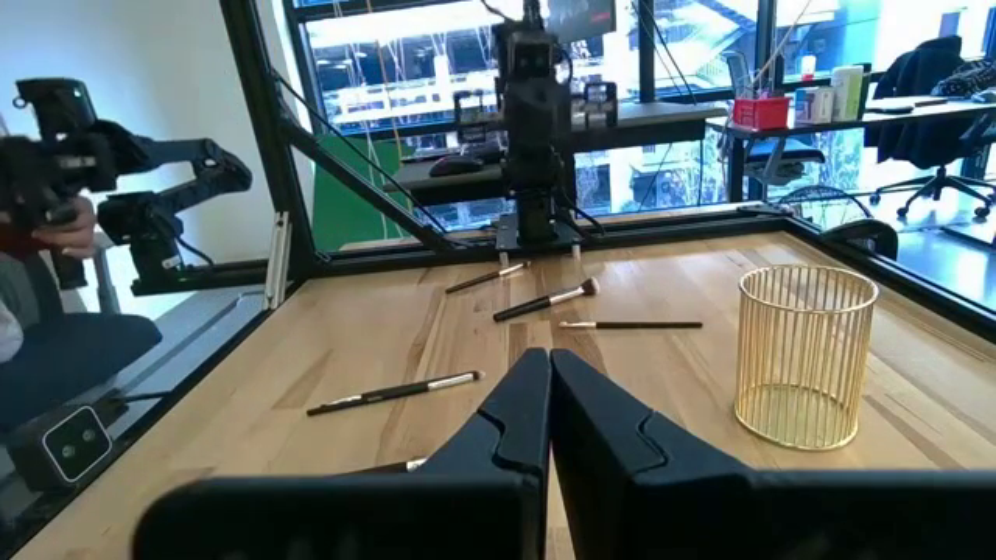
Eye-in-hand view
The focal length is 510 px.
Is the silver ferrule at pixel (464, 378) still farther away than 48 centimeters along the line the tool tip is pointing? No
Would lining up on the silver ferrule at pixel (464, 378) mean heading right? No
